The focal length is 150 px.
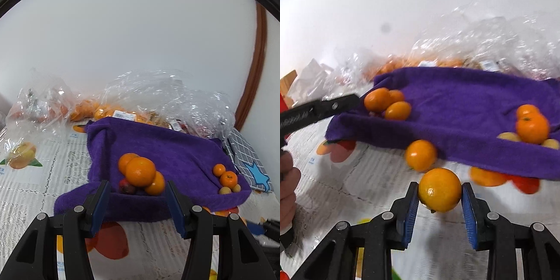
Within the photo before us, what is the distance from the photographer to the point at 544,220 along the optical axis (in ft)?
0.307

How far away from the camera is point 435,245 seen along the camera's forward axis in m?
0.106

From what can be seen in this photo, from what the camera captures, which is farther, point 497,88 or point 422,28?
point 422,28

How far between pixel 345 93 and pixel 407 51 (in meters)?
0.240

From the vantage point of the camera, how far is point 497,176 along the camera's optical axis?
14.3 cm

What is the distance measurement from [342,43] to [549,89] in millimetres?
698

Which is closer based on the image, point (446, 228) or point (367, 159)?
point (446, 228)

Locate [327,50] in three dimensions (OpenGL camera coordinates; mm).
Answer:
(-435, 405, -520)

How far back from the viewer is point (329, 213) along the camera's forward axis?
13.9 cm

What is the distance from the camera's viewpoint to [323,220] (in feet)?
0.438

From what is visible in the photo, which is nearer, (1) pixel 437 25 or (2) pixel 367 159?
(2) pixel 367 159

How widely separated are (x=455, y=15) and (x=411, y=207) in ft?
1.501

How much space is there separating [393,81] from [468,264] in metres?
0.333

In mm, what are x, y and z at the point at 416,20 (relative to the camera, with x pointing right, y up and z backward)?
(-26, 371, -374)

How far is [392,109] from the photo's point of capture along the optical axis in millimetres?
215

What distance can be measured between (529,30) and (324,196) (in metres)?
0.482

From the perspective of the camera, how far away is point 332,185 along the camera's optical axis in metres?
0.169

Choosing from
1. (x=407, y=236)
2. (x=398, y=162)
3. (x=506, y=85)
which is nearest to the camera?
(x=407, y=236)

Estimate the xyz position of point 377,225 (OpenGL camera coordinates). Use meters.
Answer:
(-0.023, -0.042, -0.068)

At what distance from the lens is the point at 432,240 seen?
0.361 ft

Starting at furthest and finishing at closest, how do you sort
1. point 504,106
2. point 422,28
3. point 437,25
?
1. point 422,28
2. point 437,25
3. point 504,106

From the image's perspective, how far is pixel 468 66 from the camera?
1.070ft

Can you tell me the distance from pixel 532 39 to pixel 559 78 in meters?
0.109
